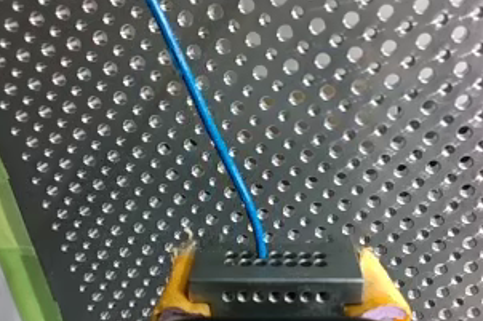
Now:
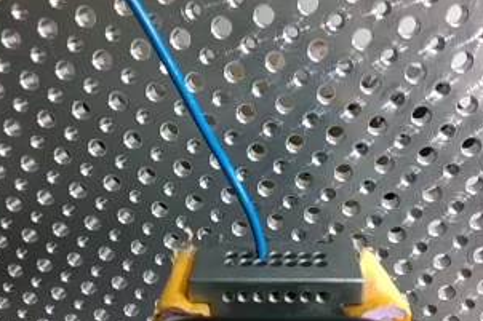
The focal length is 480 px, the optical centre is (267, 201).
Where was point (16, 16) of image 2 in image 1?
[197, 132]
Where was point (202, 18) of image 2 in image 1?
[324, 144]
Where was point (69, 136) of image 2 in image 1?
[218, 207]
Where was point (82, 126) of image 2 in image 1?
[229, 203]
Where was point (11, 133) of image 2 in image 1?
[178, 202]
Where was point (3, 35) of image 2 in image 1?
[185, 142]
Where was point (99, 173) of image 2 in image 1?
[235, 233]
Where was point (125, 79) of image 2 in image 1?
[264, 175]
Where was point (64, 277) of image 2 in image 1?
hidden
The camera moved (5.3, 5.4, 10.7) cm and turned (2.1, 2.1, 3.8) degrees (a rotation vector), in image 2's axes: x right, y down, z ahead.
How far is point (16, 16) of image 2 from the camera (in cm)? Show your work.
In image 1: (197, 132)
Lens distortion: small
Without the rotation = (197, 132) rotated by (-2.1, -2.1, -3.8) degrees = (175, 155)
Disparity in x = 175 - 16 = 159 px
Pixels from centre = 175 - 267 = -92 px
Depth = (focal length × move right - pixels from centre × move ahead) / disparity = (480 × 5.3 - (-92) × 10.7) / 159 = (2544 - (-984.4)) / 159 = 3528.4 / 159 = 22.2 cm
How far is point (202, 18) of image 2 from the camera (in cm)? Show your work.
In image 1: (324, 144)
Lens distortion: small
Without the rotation = (324, 144) rotated by (-2.1, -2.1, -3.8) degrees = (303, 159)
Disparity in y = 159 - 18 = 141 px
Pixels from centre = 159 - 201 = -42 px
Depth = (focal length × move down - pixels from centre × move ahead) / disparity = (480 × 5.4 - (-42) × 10.7) / 141 = (2592 - (-449.4)) / 141 = 3041.4 / 141 = 21.6 cm
